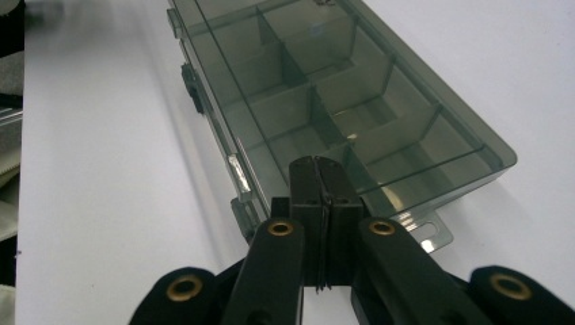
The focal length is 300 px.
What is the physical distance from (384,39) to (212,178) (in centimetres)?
15.4

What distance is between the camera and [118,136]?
0.750 feet

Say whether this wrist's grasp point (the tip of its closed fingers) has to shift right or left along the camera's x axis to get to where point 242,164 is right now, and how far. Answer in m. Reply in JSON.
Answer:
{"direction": "left", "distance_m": 0.033}

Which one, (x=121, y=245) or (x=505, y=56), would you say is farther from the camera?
(x=505, y=56)

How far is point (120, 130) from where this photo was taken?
23.1 centimetres

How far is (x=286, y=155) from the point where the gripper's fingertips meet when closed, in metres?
0.09

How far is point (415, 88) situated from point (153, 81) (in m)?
0.21

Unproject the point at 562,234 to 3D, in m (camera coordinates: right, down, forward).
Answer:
(0.164, 0.043, 0.175)

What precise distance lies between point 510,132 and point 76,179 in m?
0.32

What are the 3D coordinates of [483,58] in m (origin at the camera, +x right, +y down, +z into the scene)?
(0.166, -0.088, 0.247)

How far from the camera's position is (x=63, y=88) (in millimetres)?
257

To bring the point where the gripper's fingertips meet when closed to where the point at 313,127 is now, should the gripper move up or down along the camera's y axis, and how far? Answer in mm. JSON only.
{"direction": "up", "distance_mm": 31}

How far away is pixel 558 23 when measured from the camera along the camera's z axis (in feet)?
0.86

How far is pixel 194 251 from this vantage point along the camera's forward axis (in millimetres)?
182

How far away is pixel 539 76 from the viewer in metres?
0.23

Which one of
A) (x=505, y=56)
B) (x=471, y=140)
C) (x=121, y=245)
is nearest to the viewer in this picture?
(x=471, y=140)

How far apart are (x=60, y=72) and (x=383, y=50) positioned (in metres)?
0.28

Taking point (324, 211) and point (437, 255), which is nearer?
point (324, 211)

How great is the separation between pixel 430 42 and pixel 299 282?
0.895 ft

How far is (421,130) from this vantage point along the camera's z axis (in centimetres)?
19.3

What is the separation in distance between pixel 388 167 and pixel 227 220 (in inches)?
4.47

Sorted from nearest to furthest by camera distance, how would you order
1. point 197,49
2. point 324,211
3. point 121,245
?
point 324,211
point 121,245
point 197,49

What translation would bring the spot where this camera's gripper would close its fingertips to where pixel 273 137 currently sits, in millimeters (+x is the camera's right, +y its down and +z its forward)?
(-18, -24, 92)

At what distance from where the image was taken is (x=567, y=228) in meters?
0.18

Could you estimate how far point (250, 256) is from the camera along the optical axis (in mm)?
61

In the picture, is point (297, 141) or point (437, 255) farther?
point (297, 141)

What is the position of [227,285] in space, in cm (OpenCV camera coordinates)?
(-1.2, 2.5, 6.1)
